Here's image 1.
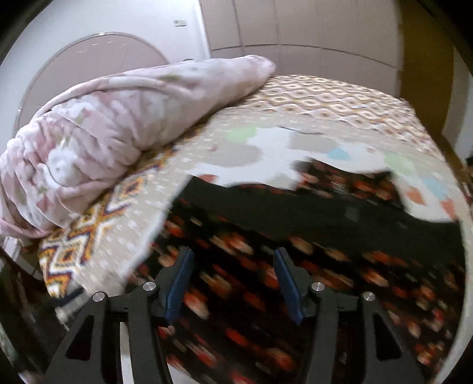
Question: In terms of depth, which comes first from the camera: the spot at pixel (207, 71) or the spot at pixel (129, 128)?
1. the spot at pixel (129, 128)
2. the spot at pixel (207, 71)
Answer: 1

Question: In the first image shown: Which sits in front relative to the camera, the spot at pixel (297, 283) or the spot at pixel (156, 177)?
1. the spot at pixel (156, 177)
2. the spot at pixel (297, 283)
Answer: 2

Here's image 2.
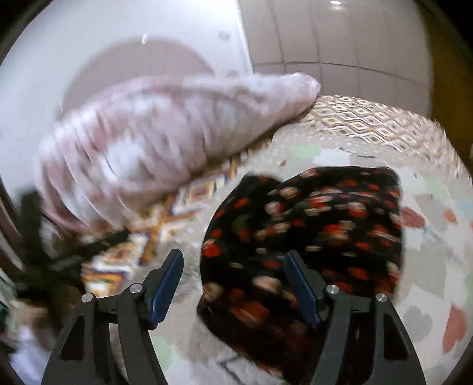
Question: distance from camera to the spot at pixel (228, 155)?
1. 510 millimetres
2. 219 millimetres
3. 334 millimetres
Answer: 1

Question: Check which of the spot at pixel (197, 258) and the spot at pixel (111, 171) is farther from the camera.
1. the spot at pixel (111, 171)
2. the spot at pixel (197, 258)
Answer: 1

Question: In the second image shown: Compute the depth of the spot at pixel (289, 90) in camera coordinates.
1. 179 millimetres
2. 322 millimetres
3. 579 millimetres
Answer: 3

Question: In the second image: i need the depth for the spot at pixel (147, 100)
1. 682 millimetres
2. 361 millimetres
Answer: 2

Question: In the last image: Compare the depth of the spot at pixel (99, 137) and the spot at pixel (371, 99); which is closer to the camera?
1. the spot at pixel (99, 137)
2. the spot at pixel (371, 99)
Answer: 1

